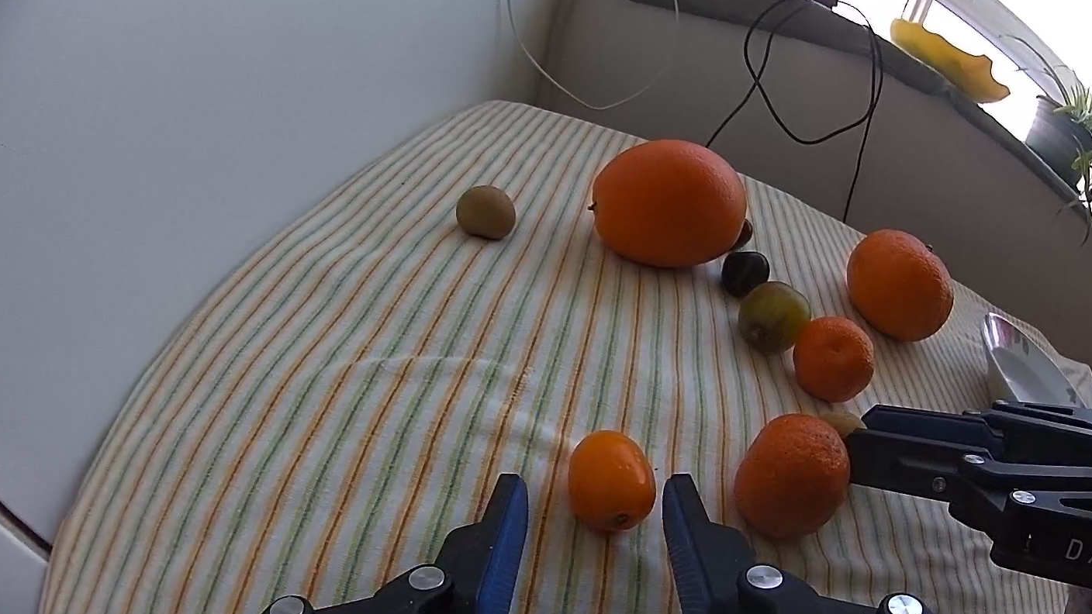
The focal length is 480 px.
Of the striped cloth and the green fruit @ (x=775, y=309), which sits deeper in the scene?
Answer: Farther: the green fruit
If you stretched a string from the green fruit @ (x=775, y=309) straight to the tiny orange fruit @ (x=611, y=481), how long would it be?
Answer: My estimate is 4.8 in.
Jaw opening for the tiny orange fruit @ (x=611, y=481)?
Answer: I'd say 0.9 in.
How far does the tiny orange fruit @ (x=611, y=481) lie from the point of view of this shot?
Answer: It's roughly 4.7 in from the lens.
